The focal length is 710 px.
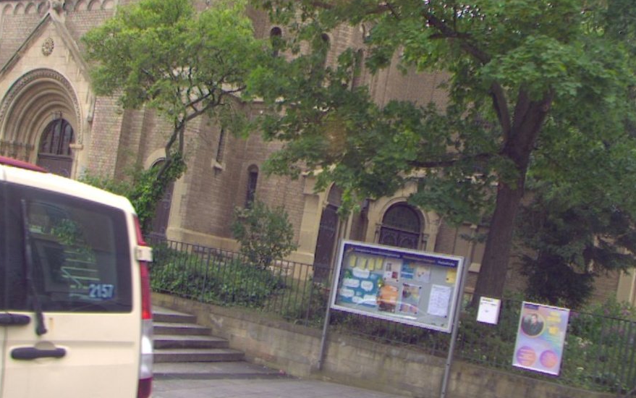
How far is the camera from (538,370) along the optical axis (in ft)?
31.5

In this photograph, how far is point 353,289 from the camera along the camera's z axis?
11.1m

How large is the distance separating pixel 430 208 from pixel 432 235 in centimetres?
1810

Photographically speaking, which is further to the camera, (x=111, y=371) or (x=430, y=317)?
(x=430, y=317)

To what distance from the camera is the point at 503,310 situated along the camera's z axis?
1205 centimetres

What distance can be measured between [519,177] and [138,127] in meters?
11.6

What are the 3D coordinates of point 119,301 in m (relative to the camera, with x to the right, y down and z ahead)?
(-0.95, 0.47, 3.36)

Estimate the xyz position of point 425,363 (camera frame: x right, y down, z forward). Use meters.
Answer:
(1.58, 2.32, 10.34)

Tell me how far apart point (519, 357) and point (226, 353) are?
4643 millimetres

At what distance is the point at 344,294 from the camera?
1117 centimetres

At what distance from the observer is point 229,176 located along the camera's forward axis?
2074cm

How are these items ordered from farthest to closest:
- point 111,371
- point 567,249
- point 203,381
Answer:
point 567,249 → point 203,381 → point 111,371

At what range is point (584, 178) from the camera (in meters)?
12.7

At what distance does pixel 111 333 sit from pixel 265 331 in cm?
869

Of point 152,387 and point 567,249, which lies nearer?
point 152,387

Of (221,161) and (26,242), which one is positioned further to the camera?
(221,161)

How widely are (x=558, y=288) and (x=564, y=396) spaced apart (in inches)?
554

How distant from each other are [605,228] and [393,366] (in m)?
12.4

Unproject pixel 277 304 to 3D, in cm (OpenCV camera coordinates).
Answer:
(-74, 185, 1293)

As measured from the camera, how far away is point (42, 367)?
296 centimetres

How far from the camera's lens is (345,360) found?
1099 centimetres

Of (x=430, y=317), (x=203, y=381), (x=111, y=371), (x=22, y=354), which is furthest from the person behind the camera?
(x=430, y=317)

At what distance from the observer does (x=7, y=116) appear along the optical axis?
75.8 ft
